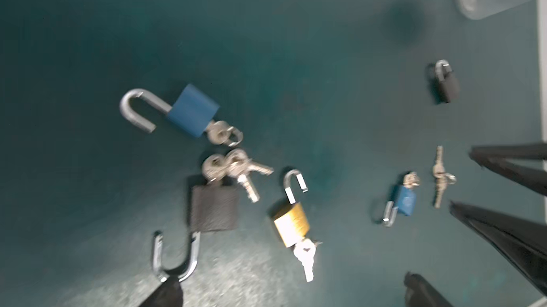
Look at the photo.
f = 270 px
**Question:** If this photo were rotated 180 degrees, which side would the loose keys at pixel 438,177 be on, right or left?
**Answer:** left

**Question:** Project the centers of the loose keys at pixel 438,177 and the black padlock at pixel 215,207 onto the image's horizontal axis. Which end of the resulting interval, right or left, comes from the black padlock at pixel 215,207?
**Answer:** left

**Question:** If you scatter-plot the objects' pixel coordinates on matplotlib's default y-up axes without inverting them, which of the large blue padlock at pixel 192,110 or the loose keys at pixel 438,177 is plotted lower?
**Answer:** the large blue padlock

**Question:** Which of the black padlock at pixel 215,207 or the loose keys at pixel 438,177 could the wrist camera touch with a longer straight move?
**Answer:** the loose keys

